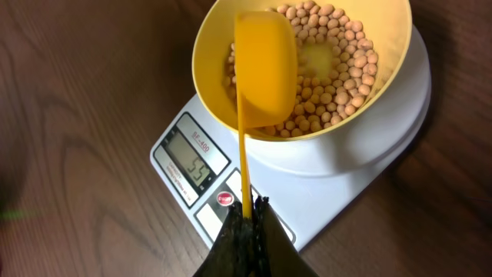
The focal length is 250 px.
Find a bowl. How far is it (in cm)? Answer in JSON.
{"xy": [383, 15], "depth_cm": 13.4}
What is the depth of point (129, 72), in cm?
29.9
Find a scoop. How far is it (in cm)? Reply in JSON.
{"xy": [264, 33], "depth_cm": 12.2}
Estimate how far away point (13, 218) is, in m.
0.31
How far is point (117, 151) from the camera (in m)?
0.27
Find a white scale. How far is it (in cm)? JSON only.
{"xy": [311, 173], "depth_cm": 16.6}
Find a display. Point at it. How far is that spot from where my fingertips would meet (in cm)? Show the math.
Where the fingertips would meet: pixel (243, 228), depth: about 9.5 cm
Display: pixel (187, 158), depth: about 21.7 cm
Forward = object depth - fingertip depth = 21.7 - 9.5 = 12.2 cm
Right of the fingertips: about -4.9 cm
Down from the fingertips: about -1.7 cm
Total distance = sqrt(forward^2 + right^2 + down^2) = sqrt(12.2^2 + (-4.9)^2 + (-1.7)^2) = 13.3 cm
